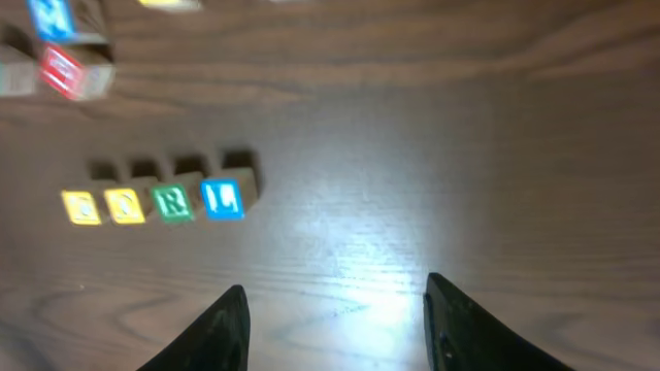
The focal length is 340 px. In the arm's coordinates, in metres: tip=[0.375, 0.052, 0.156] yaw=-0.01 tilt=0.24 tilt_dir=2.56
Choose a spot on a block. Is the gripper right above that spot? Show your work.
Block: at (69, 21)
Where the gripper would land: (373, 166)
Offset right in the picture ≈ -0.209 m
Offset up in the picture ≈ 0.101 m
Picture right, in the arm's axes = (cos(yaw), sin(yaw)) = (cos(-0.01), sin(-0.01)) = (1.000, -0.010)
Picture up, in the arm's axes = (-sin(yaw), cos(yaw)) = (0.010, 1.000)
Move = offset right · picture right + offset up · picture up = -0.209 · (1.000, -0.010) + 0.101 · (0.010, 1.000) = (-0.208, 0.103) m
New position = tip + move = (0.375, 0.052) + (-0.208, 0.103) = (0.167, 0.155) m
Length of the move = √((-0.208)² + 0.103²) = 0.232 m
Lined up (within 0.02 m)? 0.232 ≥ 0.02, so no
